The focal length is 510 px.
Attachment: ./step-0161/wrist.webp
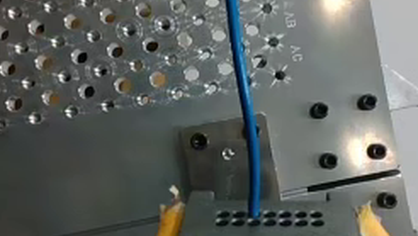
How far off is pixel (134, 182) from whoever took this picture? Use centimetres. 29.7
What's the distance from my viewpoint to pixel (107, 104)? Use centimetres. 30.5
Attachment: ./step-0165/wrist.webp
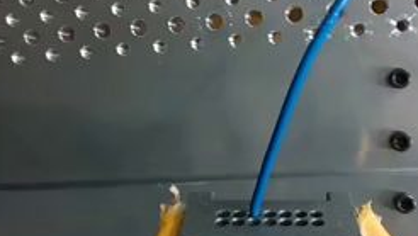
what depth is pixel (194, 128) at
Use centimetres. 26.8
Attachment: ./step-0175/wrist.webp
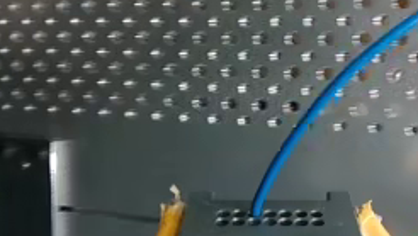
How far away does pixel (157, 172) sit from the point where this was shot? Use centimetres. 34.1
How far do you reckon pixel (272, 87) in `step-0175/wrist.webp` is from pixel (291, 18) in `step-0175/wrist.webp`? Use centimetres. 4.2
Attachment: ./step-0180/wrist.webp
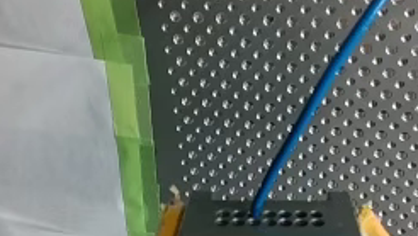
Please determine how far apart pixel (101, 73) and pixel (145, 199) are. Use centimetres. 14.8
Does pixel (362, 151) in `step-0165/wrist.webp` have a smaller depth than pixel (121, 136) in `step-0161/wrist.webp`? Yes.
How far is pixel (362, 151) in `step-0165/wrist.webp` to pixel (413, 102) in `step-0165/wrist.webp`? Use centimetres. 3.4
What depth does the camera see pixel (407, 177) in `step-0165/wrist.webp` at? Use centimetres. 24.2
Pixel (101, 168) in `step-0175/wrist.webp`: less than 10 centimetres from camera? No.
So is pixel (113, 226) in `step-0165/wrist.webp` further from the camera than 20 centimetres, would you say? Yes.
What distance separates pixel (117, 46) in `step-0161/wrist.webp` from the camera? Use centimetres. 30.6
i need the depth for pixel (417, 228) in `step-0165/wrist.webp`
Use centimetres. 24.3
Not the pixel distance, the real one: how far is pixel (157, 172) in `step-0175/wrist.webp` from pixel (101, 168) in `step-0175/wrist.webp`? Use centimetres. 4.3
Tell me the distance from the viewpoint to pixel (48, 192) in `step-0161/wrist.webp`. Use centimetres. 29.8
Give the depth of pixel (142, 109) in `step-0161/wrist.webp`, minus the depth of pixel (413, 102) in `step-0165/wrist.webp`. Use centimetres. 6.2
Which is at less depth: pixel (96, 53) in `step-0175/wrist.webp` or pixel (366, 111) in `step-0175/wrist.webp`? pixel (366, 111) in `step-0175/wrist.webp`
